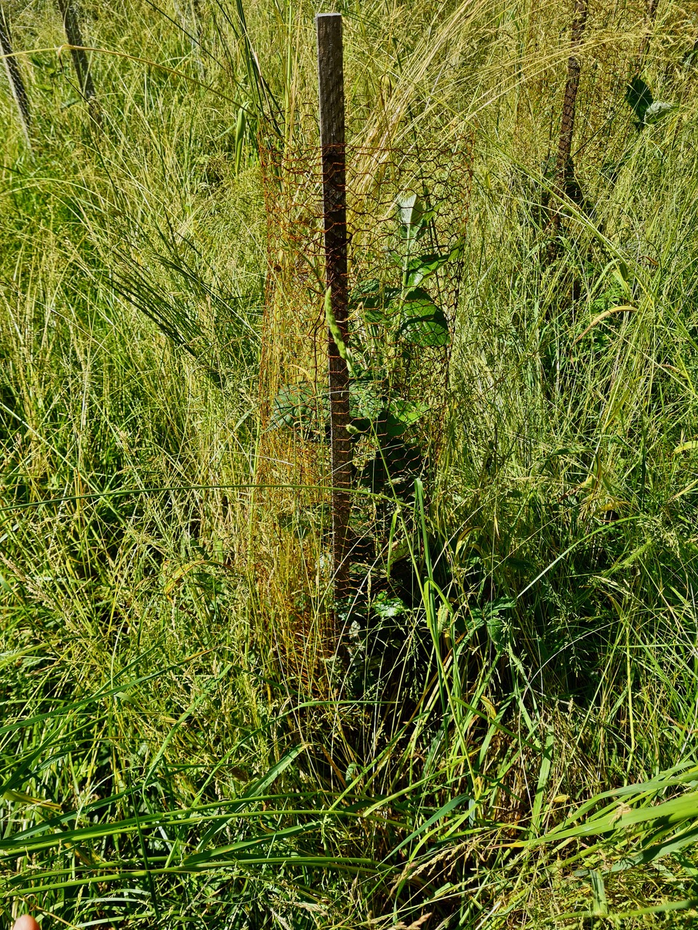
### Estimate the actual length of the rusty wire mesh cage. Report lengths in cm. No need to be exact. Just the number.
104

### What gripper opening do I need for the broad green leaf seen at <422, 320> (cm)? No need to be exact. Just the number.
10

### Verify: width of the rusty wire mesh cage > 17 cm?
Yes.

